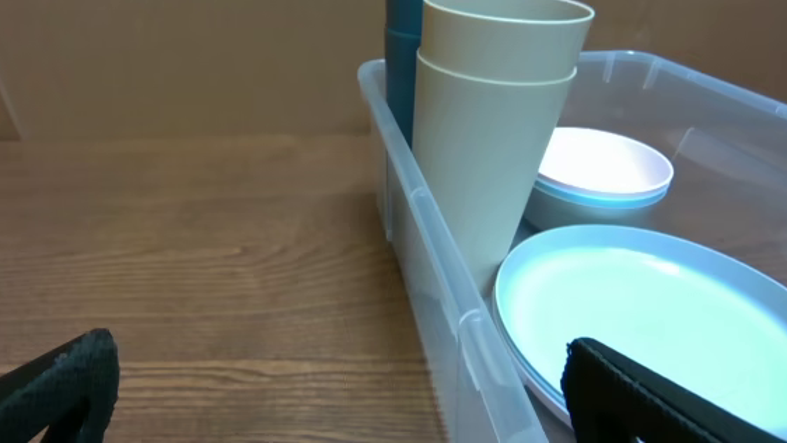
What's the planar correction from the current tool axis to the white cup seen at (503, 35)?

76 mm right; 44 mm up

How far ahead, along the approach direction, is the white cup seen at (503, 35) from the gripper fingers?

About 158 mm

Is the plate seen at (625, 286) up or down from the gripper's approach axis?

Down

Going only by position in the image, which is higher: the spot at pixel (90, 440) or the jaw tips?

The jaw tips

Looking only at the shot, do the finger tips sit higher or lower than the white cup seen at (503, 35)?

Lower

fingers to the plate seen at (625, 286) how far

About 305 mm

